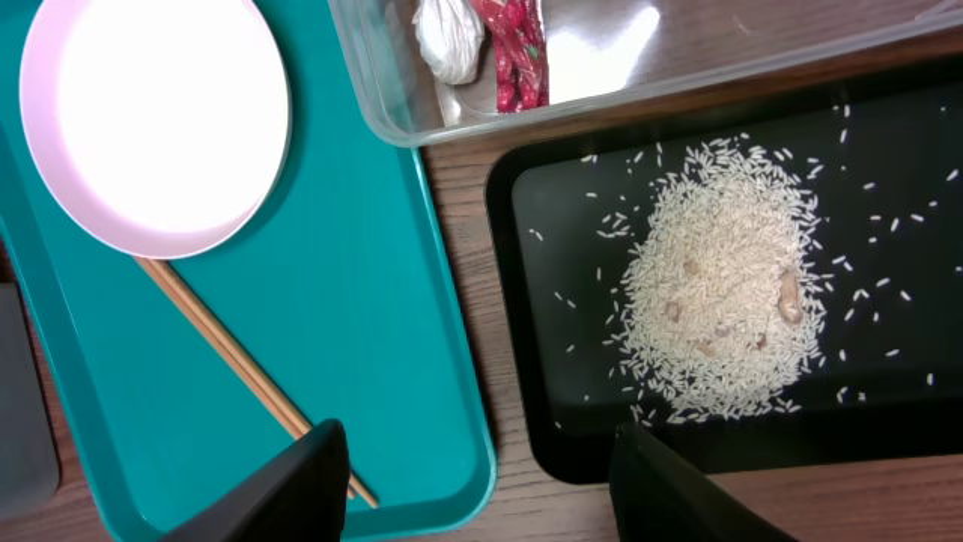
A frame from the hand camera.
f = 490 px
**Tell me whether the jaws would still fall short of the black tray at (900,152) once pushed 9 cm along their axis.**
yes

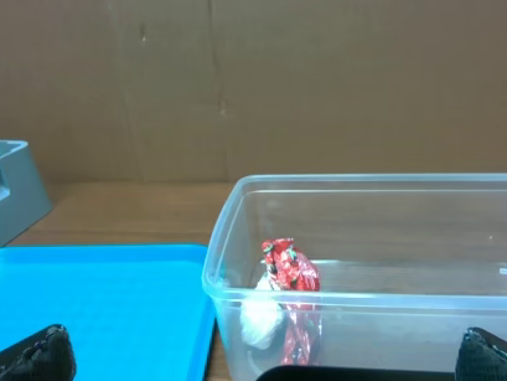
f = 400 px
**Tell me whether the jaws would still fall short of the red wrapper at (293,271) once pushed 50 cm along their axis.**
no

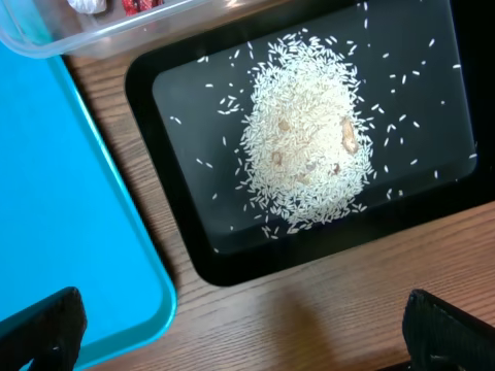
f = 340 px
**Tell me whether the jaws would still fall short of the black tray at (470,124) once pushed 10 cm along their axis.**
yes

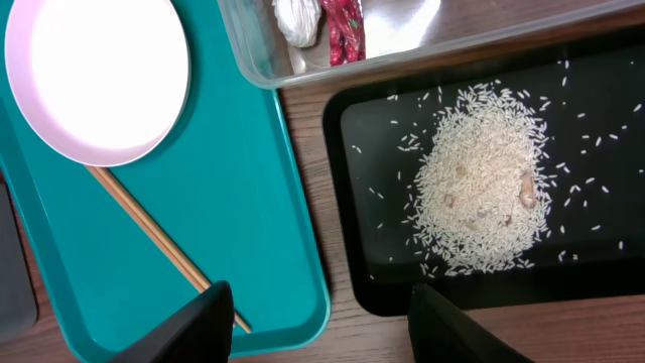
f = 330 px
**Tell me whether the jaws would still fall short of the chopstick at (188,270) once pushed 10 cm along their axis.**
yes

